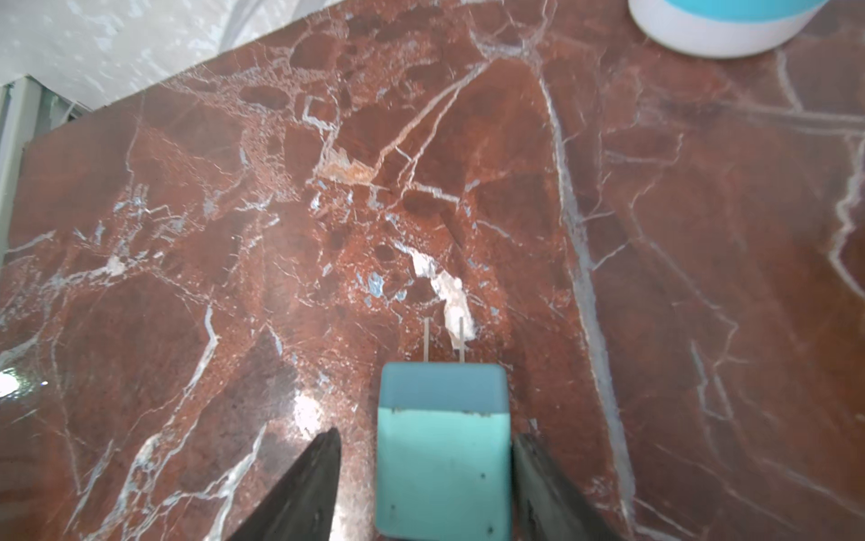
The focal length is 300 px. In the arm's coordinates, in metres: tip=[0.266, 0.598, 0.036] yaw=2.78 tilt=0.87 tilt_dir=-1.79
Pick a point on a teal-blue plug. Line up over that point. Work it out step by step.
Teal-blue plug: pixel (442, 449)
Spot straight below the gripper: (424, 446)
Error right in the image ≈ 0.006 m
Error up in the image ≈ 0.000 m
Image right, in the arm's axes = (cos(yaw), sin(yaw)) = (cos(2.78), sin(2.78)) = (-0.935, 0.354)
Image up, in the arm's axes = (-sin(yaw), cos(yaw)) = (-0.354, -0.935)
Move = error right · image right + error up · image up = 0.006 · (-0.935, 0.354) + 0.000 · (-0.354, -0.935) = (-0.006, 0.002) m
Target = tip + move = (0.266, 0.598) + (-0.006, 0.002) = (0.260, 0.600) m
Length of the move = √((-0.006)² + 0.002²) = 0.006 m
Lined up to begin with (within 0.02 m)? 0.006 < 0.02, so yes
